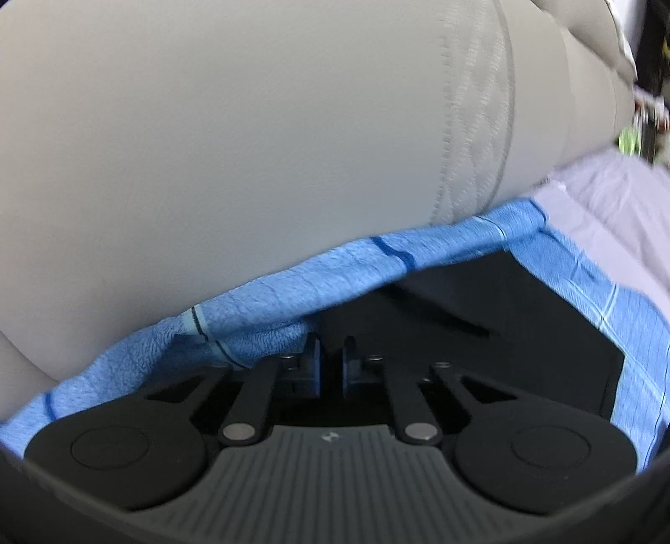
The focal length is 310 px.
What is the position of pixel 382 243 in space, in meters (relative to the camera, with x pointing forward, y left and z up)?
(0.157, -0.025, 0.013)

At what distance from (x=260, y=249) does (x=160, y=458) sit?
10.5 cm

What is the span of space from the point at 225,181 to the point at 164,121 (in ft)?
0.123

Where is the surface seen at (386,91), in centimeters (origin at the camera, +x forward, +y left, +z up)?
(13.6, -2.6, 8.9)

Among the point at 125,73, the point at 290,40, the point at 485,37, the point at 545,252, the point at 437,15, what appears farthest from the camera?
the point at 545,252

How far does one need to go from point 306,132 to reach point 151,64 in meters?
0.075

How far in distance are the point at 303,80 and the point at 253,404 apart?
0.124 meters

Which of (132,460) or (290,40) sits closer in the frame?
(132,460)

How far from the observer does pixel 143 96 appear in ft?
0.298

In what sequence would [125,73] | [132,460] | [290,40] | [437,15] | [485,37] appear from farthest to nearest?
[485,37], [437,15], [290,40], [125,73], [132,460]

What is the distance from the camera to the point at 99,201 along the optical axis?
0.096 metres

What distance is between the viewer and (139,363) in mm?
102

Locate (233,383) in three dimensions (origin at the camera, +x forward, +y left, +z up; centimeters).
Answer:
(8.2, 2.9, -3.2)

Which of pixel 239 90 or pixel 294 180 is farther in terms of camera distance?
pixel 294 180

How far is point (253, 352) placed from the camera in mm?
127

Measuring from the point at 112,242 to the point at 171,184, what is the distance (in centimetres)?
3.5

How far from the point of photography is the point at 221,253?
0.131m

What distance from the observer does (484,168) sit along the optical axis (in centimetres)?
20.2

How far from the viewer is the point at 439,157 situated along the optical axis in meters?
0.172

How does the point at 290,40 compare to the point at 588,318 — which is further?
the point at 588,318

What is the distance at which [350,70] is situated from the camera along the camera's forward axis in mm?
123

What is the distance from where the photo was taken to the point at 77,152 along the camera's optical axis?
0.274 feet

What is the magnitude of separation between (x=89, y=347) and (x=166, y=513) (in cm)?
11.4
